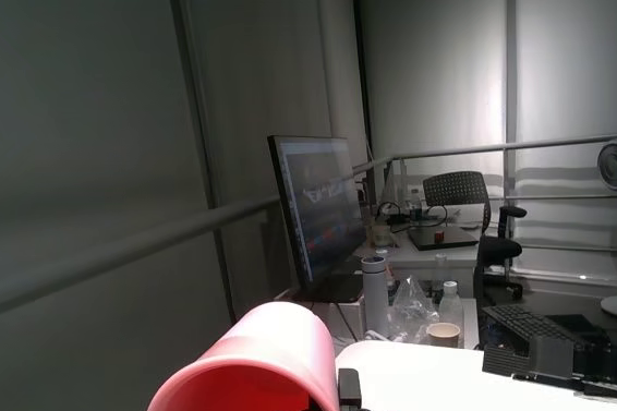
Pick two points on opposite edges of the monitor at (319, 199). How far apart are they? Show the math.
Real size ≈ 35.9 cm
Edge pixels: (306, 137), (334, 266)
Size in pixels = √((334 - 306)² + (266 - 137)²) = 132 px
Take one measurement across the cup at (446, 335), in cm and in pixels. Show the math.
Real size ≈ 6.5 cm
Edge pixels: (428, 335), (458, 335)
Size in pixels = 458 - 428 = 30 px
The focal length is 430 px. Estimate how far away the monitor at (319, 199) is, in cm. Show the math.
Distance = focal length · real size / size in pixels = 430 · 35.9 / 132 = 116.9 cm
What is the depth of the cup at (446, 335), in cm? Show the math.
Distance = focal length · real size / size in pixels = 430 · 6.5 / 30 = 93.2 cm
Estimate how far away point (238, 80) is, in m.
1.518
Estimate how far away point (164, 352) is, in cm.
112.8
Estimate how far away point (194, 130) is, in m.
1.283
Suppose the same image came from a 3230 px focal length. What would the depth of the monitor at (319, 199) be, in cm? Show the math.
Distance = focal length · real size / size in pixels = 3230 · 35.9 / 132 = 878.5 cm
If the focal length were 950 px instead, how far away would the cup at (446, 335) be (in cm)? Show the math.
Distance = focal length · real size / size in pixels = 950 · 6.5 / 30 = 205.8 cm
